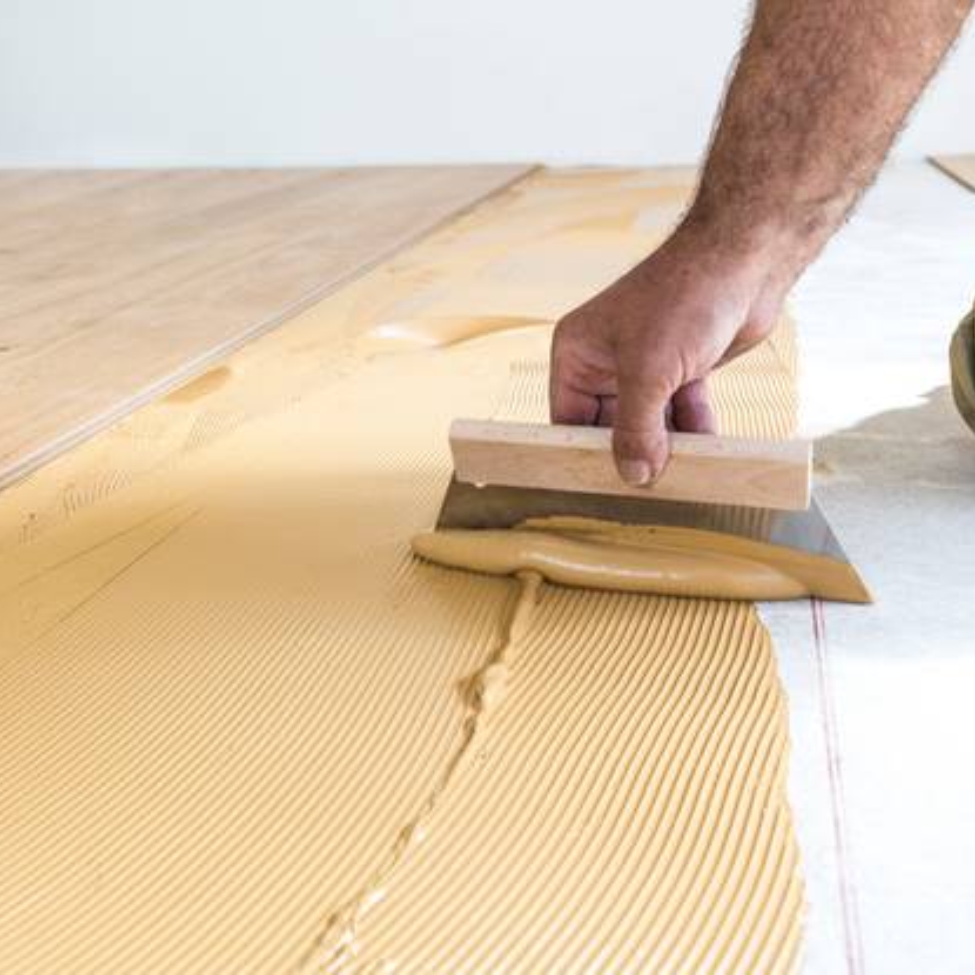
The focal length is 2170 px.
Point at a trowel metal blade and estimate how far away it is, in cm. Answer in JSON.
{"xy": [640, 513], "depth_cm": 117.4}
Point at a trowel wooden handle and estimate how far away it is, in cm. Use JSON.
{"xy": [595, 464], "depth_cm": 112.6}
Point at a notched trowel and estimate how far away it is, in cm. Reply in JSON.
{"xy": [675, 501], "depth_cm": 117.4}
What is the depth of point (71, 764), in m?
1.002
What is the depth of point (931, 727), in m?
1.002
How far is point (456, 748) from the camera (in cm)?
99.5
